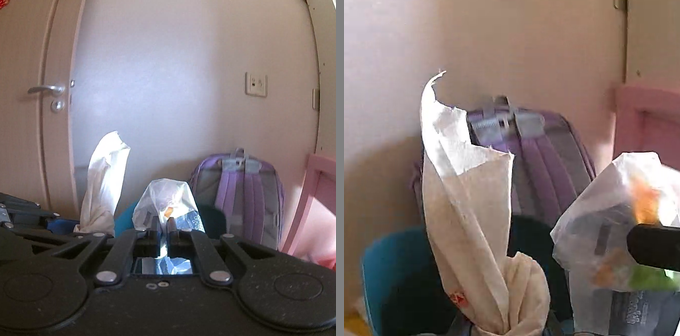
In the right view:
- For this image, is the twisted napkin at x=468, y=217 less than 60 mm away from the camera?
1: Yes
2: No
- 2
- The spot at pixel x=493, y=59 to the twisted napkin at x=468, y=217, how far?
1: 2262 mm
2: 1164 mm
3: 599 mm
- 3
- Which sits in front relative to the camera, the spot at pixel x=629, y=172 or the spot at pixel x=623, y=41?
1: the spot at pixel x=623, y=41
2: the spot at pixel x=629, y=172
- 2
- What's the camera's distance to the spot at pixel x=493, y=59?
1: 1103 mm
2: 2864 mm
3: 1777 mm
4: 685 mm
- 4
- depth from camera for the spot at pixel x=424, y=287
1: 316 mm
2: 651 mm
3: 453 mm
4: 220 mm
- 3
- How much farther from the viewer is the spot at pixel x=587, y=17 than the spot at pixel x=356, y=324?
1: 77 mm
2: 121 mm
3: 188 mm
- 2
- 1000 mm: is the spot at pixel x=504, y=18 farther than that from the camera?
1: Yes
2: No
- 2
